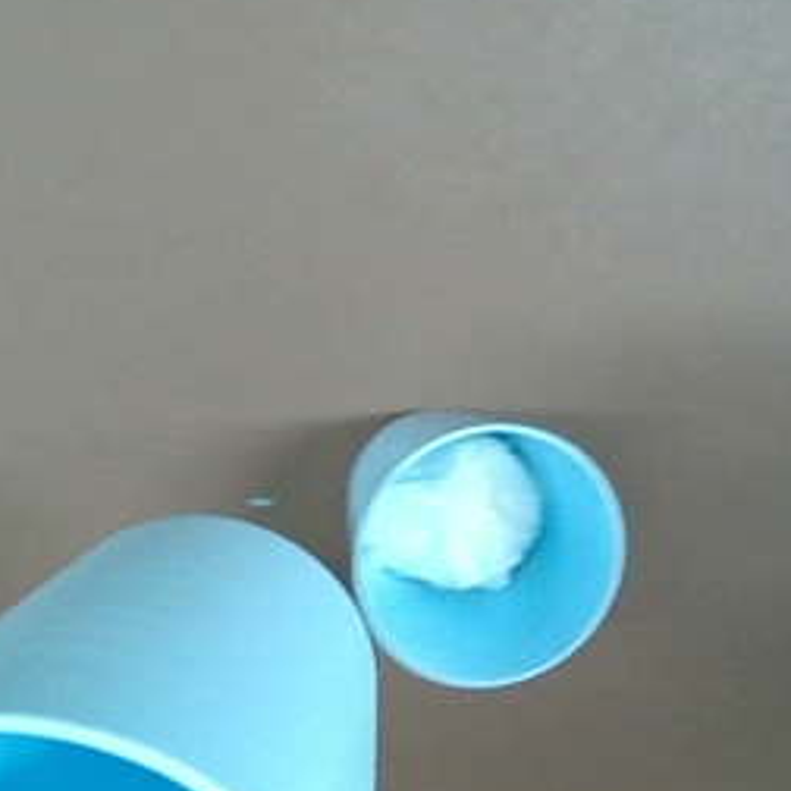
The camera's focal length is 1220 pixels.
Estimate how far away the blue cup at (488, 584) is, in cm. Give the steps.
Real span ≈ 7.9 cm
Edge pixels: (488, 419), (488, 685)
Apparent span = 685 − 419 = 266 px
Depth = focal length × real span / apparent span = 1220 × 7.9 / 266 = 36.2 cm
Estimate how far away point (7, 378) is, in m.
0.381
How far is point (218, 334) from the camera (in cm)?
39.1
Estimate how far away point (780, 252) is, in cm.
42.1
